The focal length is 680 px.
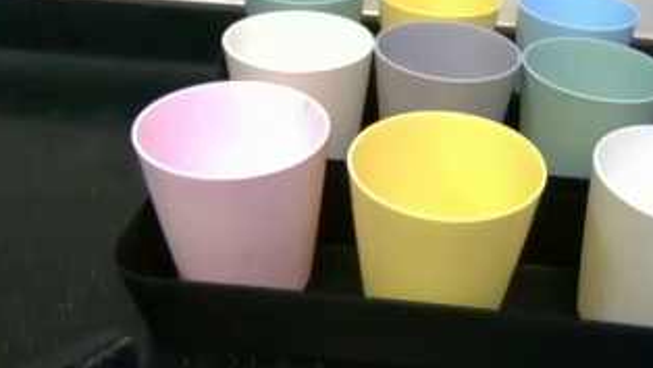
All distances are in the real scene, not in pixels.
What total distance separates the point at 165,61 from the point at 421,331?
12.50 inches

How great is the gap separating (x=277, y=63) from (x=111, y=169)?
116mm

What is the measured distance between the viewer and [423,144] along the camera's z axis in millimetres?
289

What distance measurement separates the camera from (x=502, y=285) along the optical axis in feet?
0.875

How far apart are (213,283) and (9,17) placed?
0.332 m

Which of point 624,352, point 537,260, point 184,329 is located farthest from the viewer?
point 537,260

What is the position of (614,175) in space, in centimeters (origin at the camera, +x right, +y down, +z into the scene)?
(12.0, -0.3, 26.6)

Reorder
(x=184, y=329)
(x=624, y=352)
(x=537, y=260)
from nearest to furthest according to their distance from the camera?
(x=624, y=352) → (x=184, y=329) → (x=537, y=260)

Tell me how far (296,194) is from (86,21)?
0.299 metres

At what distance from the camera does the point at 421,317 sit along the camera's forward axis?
10.29 inches

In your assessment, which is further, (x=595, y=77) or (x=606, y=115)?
(x=595, y=77)

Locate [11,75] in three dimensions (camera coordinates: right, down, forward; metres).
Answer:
(-0.212, -0.074, 0.496)

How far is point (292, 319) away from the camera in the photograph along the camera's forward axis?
0.274 m

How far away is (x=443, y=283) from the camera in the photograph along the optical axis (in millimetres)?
253

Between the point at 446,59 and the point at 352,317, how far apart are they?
0.545 ft

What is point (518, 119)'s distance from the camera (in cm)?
35.5

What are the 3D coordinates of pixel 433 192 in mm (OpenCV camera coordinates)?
(49, 4, 298)

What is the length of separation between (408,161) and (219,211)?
84mm

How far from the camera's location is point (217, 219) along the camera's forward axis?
0.261 m

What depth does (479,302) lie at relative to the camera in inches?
10.40

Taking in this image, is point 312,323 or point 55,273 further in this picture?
point 55,273

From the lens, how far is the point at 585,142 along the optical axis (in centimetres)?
30.6
